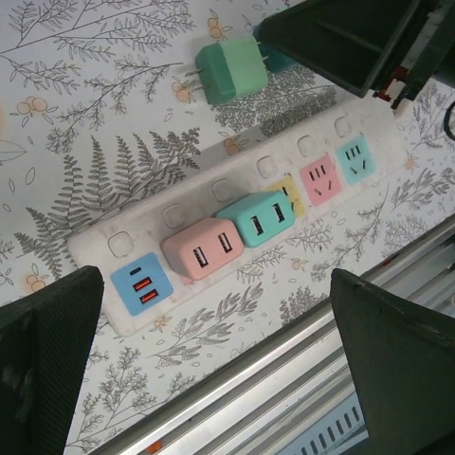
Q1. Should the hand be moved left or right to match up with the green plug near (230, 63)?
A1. Right, as far as I can tell.

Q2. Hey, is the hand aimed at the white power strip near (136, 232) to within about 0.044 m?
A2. No.

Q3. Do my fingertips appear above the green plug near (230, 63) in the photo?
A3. No.

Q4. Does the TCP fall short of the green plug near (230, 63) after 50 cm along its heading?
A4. No.

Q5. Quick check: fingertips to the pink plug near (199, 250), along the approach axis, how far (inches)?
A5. Roughly 2.0 in ahead of the tips.

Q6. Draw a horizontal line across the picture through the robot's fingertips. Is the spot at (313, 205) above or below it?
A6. In the picture, the spot at (313, 205) is above the robot's fingertips.

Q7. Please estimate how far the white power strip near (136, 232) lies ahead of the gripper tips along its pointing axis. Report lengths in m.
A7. 0.078 m or so.

